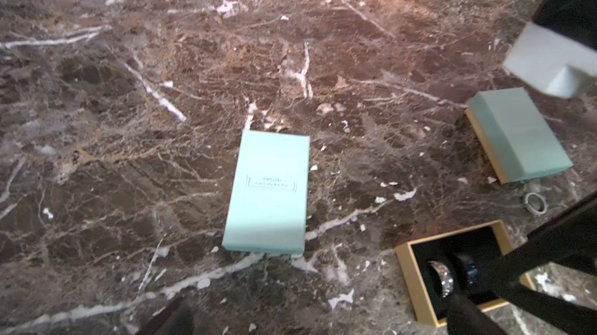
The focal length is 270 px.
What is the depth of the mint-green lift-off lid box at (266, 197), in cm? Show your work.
Real size ~ 8.0 cm
Edge pixels: (262, 252), (271, 132)
Size in the image = sqrt((271 - 262)**2 + (252 - 132)**2) = 120 px
Depth = focal length * real size / size in the image = 270 * 8.0 / 120 = 18.0 cm
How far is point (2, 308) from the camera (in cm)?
15.9
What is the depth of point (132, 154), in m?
0.210
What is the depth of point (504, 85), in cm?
29.7
